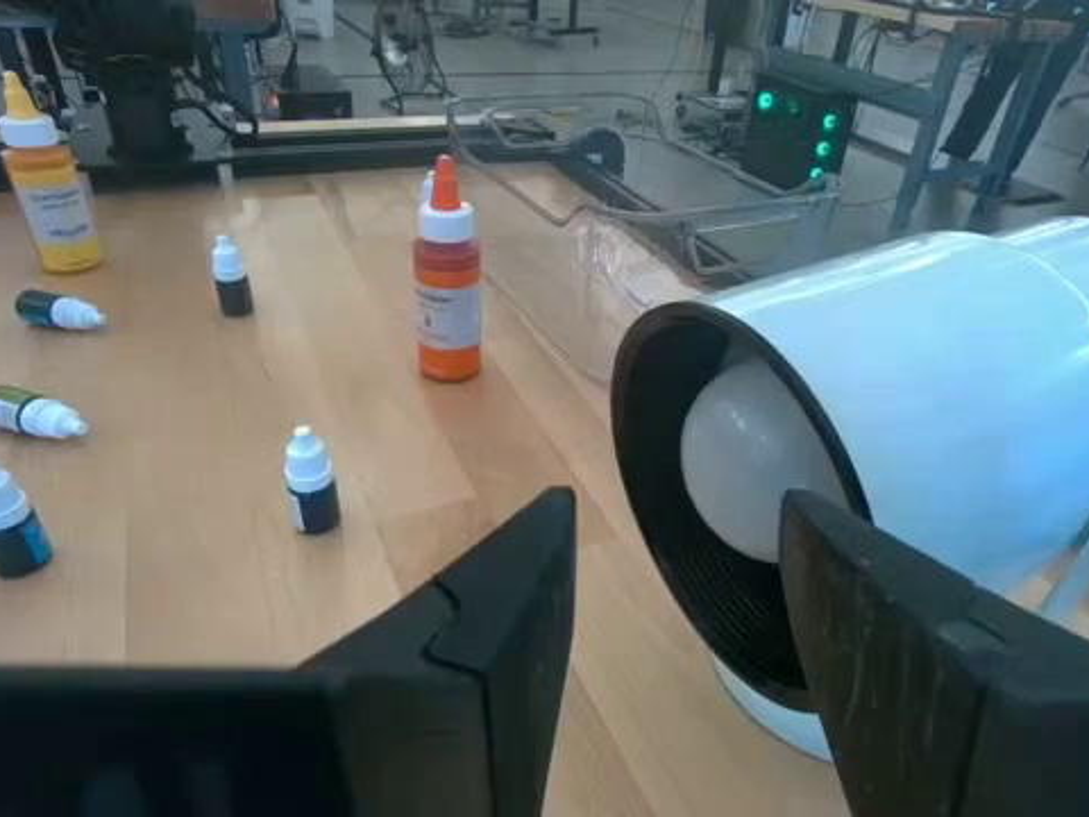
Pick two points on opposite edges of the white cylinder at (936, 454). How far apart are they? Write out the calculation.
Real size ≈ 9.2 cm
Edges: (785, 274), (1033, 569)
Size in the image = √((1033 − 785)² + (569 − 274)²) = 385 px
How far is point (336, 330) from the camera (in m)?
0.44
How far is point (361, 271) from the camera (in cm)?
50.8
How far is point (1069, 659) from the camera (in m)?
0.06
